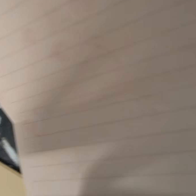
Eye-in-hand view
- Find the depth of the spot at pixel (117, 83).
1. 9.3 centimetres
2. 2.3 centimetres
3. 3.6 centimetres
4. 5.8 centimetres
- 1. 9.3 centimetres
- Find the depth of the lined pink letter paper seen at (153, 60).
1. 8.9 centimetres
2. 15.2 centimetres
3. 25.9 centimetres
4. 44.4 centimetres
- 1. 8.9 centimetres
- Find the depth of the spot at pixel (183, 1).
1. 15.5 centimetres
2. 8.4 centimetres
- 2. 8.4 centimetres
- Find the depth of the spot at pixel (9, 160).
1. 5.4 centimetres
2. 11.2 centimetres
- 2. 11.2 centimetres
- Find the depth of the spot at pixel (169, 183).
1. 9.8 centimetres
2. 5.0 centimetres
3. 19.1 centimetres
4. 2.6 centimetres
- 1. 9.8 centimetres
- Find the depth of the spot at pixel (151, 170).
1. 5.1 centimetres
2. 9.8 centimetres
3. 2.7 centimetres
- 2. 9.8 centimetres
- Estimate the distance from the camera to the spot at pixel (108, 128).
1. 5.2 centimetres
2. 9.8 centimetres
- 2. 9.8 centimetres
